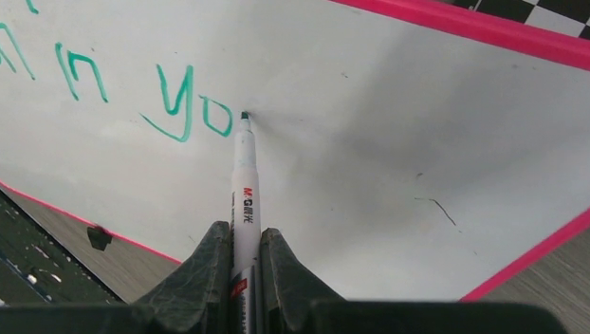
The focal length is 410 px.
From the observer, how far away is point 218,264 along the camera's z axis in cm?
10.2

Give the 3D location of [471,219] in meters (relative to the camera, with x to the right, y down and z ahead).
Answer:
(0.076, 0.023, 0.184)

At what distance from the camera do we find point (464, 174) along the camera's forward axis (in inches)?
6.55

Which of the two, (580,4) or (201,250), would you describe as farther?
(580,4)

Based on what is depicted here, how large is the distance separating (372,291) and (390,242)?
6.1 centimetres

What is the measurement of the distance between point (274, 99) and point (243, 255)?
0.075m

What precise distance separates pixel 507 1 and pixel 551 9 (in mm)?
30

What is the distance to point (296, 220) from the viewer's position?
0.761ft

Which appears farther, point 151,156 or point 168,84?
point 151,156

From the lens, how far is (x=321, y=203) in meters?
0.213

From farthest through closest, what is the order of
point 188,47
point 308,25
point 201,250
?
point 188,47
point 308,25
point 201,250

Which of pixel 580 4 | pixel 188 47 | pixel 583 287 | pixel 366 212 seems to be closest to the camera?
pixel 188 47

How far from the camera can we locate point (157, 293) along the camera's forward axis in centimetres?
8.3

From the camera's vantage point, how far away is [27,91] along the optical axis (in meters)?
0.233

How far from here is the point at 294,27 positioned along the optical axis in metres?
0.144

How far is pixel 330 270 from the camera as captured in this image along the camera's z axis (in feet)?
0.857

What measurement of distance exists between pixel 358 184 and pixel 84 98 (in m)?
0.153

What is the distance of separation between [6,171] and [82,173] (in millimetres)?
126

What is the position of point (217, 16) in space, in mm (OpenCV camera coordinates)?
(-29, -55, 151)

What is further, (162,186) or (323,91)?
(162,186)

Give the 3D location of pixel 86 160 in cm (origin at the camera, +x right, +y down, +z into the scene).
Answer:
(-14.6, -0.5, 27.6)

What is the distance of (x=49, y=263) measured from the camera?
43.1 centimetres
